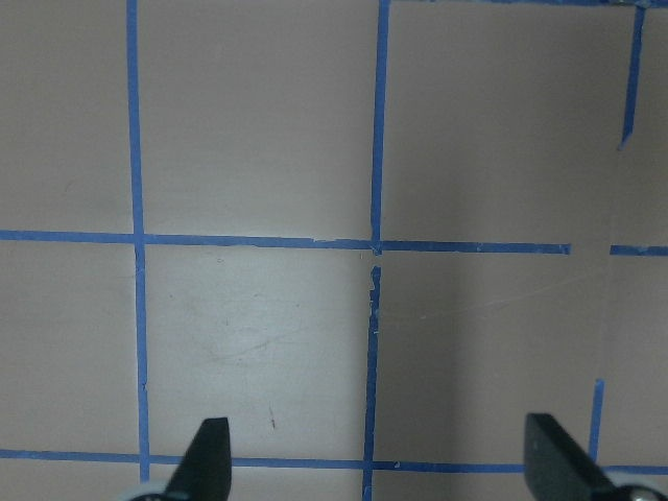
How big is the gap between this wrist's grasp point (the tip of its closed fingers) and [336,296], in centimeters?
33.6

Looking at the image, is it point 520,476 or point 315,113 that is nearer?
point 315,113

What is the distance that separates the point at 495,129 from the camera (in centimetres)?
47.2

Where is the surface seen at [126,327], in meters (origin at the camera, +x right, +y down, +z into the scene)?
(-0.217, 0.077, 0.501)

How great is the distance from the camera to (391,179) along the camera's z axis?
47.9 centimetres

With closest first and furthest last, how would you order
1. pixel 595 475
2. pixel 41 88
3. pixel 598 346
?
pixel 595 475
pixel 41 88
pixel 598 346

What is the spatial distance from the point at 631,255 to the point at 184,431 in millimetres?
499

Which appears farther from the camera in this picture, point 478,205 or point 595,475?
point 478,205

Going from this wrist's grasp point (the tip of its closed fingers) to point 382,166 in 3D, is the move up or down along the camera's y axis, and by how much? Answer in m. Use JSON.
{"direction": "up", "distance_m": 0.142}

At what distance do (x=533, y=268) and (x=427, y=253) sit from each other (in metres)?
0.11

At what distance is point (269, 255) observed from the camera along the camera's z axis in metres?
0.49

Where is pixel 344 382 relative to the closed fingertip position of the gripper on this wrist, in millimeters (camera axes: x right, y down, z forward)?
(-4, 79, 348)

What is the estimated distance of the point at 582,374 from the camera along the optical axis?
505 millimetres

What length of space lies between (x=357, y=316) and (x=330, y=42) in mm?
271

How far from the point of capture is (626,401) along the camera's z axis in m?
0.51

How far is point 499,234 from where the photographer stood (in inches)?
19.13

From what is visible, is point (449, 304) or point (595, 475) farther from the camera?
point (449, 304)

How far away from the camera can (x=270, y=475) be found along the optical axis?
523 millimetres

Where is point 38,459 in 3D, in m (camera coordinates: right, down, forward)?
(-0.323, 0.224, 0.521)

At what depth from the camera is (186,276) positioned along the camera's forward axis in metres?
0.49

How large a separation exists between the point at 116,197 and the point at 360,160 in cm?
24.6

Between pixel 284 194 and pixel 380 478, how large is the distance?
320 mm

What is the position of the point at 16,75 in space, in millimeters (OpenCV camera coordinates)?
(-310, -171, 466)

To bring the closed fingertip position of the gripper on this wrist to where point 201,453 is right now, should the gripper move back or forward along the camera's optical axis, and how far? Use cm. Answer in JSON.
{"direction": "back", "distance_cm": 3.7}

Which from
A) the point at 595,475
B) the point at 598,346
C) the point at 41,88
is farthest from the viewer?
the point at 598,346

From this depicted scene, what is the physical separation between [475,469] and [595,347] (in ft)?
0.59

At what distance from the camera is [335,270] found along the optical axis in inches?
19.37
